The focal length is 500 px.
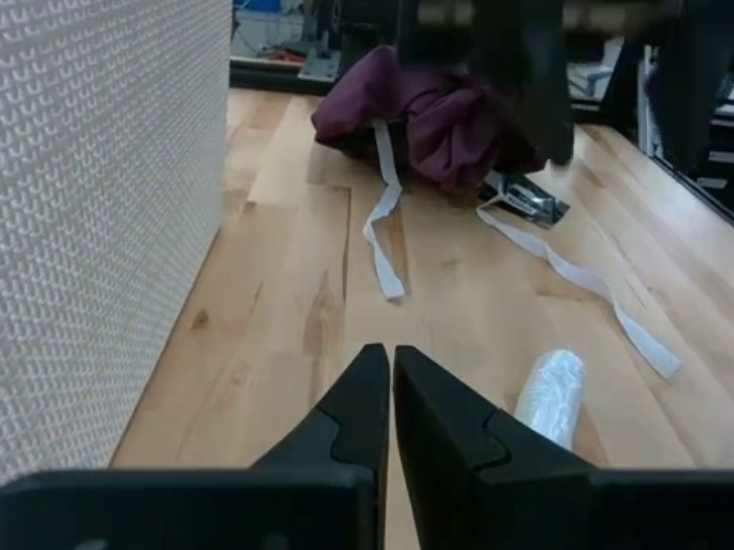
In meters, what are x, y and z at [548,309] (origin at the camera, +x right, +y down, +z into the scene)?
(0.137, 0.026, 0.380)

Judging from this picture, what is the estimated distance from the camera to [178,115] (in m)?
0.249

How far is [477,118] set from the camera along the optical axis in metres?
0.488

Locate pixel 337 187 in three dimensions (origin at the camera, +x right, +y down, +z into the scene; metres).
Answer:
(-0.031, -0.090, 0.510)

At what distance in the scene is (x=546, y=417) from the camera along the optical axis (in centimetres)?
24.6

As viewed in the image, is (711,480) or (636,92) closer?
(711,480)

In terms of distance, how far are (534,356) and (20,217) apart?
29.4cm

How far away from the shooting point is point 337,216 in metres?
0.461

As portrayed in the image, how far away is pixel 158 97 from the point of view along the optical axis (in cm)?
21.7

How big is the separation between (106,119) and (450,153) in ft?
1.171

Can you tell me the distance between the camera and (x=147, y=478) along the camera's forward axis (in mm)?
34

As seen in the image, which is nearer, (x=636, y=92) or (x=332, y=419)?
(x=332, y=419)

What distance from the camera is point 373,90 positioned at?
1.705ft

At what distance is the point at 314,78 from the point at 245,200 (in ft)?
1.367

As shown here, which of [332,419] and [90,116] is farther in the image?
[90,116]

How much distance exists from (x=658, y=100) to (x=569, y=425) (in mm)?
156

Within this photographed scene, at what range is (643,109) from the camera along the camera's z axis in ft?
2.576

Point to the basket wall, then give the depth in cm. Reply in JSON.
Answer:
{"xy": [22, 229], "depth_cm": 13.0}
